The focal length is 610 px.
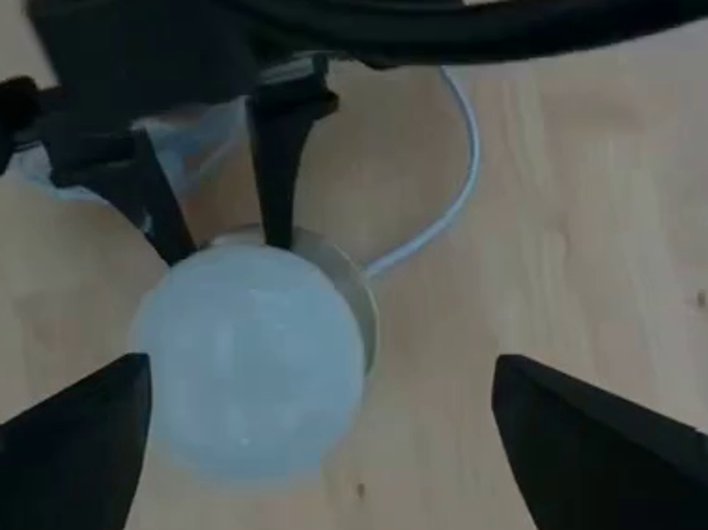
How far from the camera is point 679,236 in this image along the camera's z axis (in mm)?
296

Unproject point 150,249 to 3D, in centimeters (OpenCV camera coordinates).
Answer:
(-9.5, -0.7, 27.3)

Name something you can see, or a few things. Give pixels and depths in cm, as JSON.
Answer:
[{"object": "bulb", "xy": [251, 361], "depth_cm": 15.6}]

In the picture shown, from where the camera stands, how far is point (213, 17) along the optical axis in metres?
0.136

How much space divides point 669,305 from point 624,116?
87 millimetres

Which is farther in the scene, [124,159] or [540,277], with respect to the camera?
[540,277]

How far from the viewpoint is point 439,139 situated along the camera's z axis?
287 millimetres

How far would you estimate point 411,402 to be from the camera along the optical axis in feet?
0.928

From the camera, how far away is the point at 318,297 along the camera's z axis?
0.160 metres

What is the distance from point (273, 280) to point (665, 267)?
0.209 metres

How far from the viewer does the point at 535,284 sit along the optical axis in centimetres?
28.9

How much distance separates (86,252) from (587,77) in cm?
24.4

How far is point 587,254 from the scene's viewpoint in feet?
0.958

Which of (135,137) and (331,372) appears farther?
(135,137)

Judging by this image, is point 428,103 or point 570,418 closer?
point 570,418

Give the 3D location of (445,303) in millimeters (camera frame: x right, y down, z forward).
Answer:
(40, 17, 285)

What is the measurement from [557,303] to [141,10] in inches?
8.81

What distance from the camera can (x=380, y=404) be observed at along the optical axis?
281 millimetres
